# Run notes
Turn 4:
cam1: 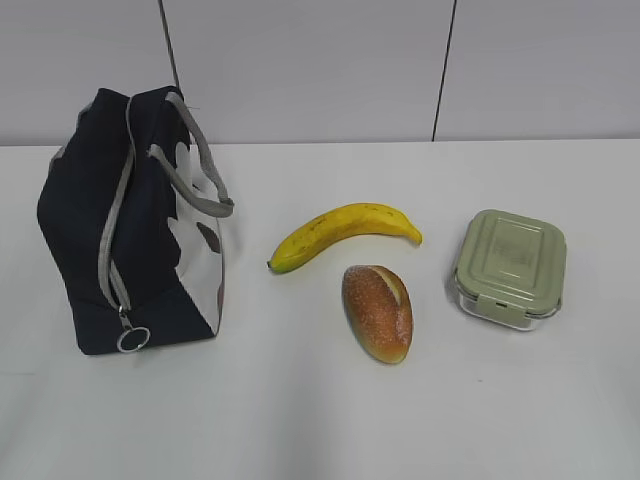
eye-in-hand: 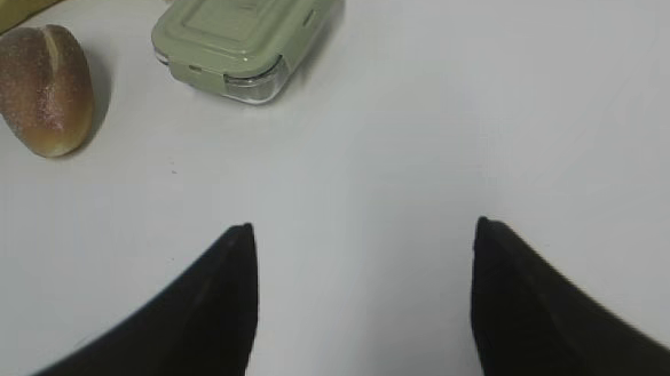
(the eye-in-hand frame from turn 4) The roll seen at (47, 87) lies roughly 35.4 cm from the fingertips.
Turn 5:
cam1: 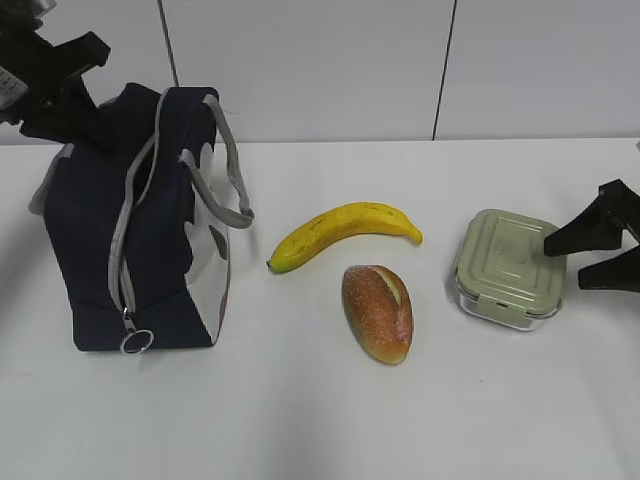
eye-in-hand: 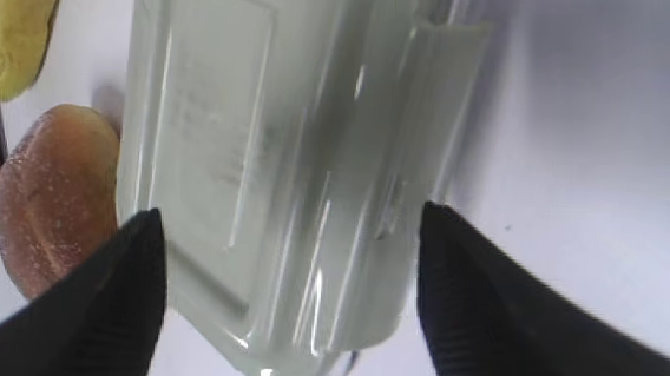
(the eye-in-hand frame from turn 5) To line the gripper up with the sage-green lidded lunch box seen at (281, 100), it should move 0.1 cm left and 2.0 cm up.
